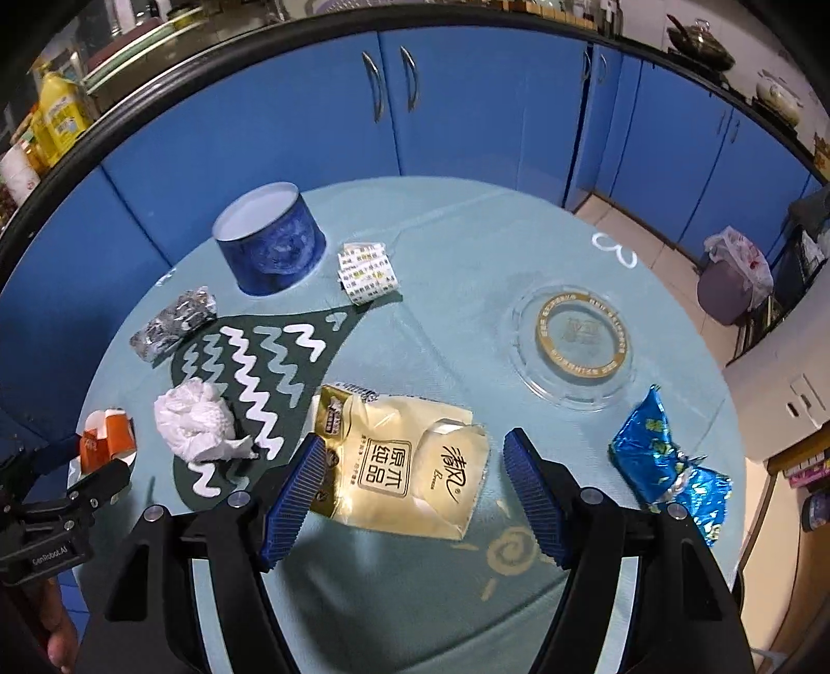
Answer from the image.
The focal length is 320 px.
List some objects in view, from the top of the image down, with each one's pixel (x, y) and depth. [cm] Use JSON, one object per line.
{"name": "blue cylindrical container", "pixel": [269, 238], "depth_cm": 18.2}
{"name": "crumpled printed paper", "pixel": [365, 274], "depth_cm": 18.0}
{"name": "clear plastic lid", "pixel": [570, 346], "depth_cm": 16.6}
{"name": "crumpled white tissue", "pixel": [192, 417], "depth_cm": 14.0}
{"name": "gold tissue package", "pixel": [402, 465], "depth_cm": 12.2}

